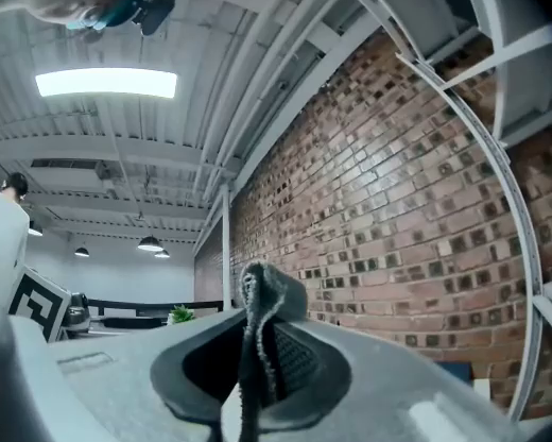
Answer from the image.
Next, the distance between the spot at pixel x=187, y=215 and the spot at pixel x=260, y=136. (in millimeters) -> 2417
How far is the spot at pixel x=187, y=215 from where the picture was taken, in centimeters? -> 328.3
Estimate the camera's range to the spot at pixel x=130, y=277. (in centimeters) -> 313.9
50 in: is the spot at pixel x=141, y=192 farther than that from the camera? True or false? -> True
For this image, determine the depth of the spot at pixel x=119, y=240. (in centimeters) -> 327.2
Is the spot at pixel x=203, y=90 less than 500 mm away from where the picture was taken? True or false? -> False
